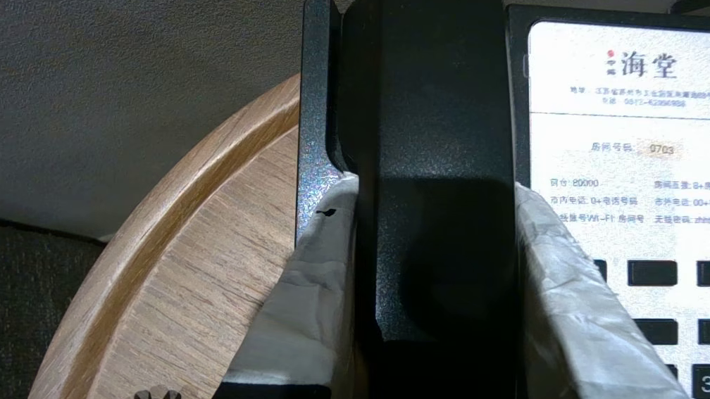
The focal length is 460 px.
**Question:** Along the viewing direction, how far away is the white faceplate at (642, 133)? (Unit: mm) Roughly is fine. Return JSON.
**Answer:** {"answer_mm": 130}

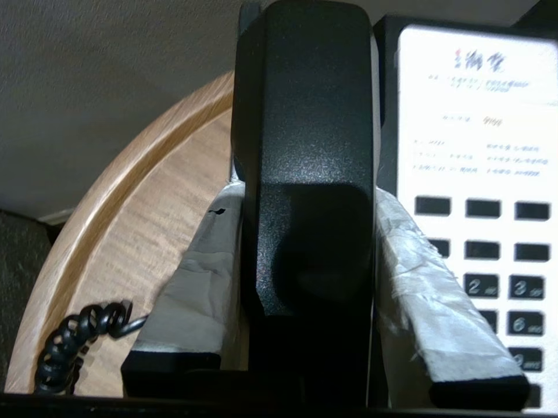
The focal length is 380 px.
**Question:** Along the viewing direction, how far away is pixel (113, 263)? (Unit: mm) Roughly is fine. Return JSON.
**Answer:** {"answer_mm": 192}

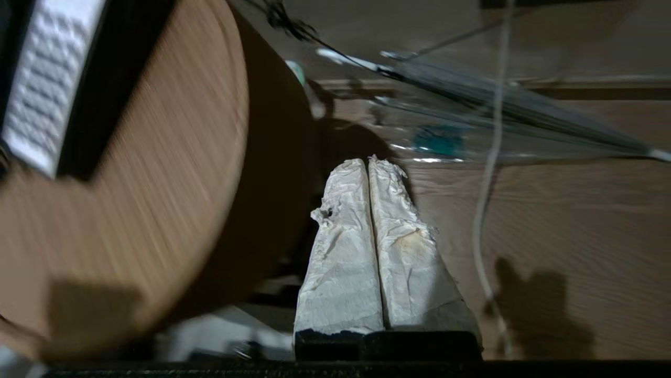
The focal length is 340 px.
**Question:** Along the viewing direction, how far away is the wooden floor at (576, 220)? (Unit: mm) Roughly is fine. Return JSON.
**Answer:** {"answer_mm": 687}

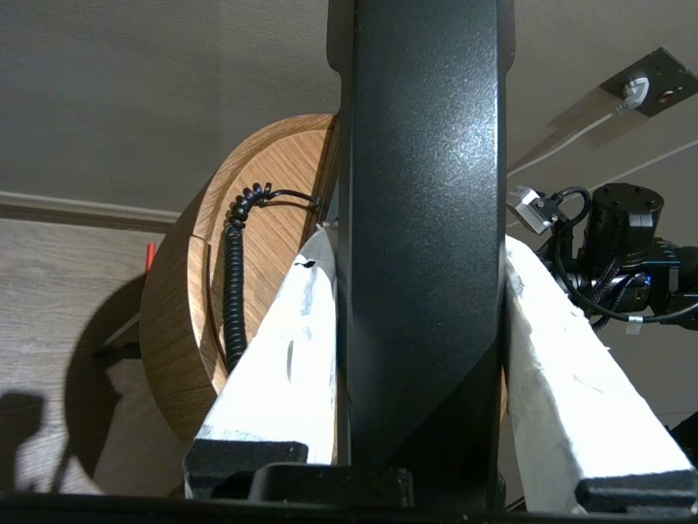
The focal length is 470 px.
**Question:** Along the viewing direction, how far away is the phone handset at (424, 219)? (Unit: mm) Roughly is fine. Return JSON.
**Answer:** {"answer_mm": 90}

